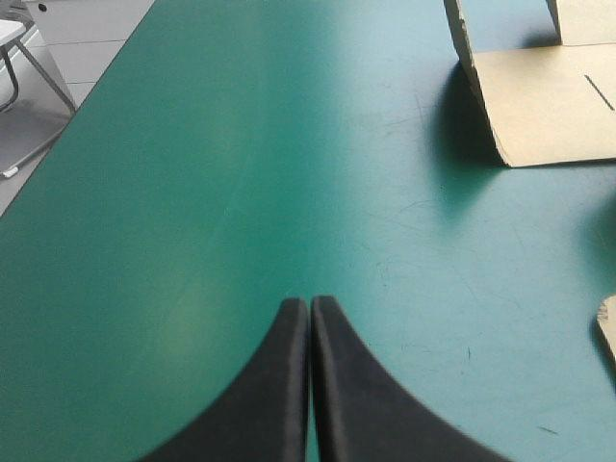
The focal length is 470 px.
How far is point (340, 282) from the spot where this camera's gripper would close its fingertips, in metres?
0.201

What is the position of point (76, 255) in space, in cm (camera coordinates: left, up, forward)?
(17.0, -3.6, 35.8)

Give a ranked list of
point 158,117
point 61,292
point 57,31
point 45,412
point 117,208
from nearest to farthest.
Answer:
point 45,412
point 61,292
point 117,208
point 158,117
point 57,31

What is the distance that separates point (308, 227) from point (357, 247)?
0.041m

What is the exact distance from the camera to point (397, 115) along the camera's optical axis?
44.5 centimetres

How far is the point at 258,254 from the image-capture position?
0.342 meters

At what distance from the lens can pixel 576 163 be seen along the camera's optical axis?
37.7cm

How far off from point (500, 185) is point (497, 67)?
0.177m

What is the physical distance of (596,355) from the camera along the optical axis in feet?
0.878

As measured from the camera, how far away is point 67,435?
0.265 m

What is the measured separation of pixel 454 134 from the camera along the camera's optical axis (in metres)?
0.417

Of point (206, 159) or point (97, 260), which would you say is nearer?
point (97, 260)

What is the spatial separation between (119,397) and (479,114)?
365 mm

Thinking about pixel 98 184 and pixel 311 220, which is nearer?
pixel 311 220

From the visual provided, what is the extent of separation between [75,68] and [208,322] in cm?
155.0

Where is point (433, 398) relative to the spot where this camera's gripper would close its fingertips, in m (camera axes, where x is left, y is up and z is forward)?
(-0.068, -0.072, 0.139)

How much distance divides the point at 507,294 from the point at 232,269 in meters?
0.182

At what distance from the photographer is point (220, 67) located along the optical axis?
1.775 ft

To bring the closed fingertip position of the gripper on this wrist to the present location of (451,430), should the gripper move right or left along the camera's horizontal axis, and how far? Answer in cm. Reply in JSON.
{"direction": "right", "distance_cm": 1.8}

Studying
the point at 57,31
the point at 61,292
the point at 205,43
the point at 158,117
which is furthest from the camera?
the point at 57,31

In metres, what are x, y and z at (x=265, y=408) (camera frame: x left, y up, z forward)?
(0.006, -0.030, 0.071)

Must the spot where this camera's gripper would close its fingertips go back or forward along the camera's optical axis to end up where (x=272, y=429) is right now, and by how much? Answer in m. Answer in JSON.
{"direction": "back", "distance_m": 0.055}

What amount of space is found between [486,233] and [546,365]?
0.322 feet

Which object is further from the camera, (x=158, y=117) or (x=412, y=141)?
(x=158, y=117)

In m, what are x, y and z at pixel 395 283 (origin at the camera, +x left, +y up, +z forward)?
(-0.060, -0.050, 0.314)

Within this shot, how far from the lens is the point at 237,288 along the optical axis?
12.73 inches

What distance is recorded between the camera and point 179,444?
62 millimetres
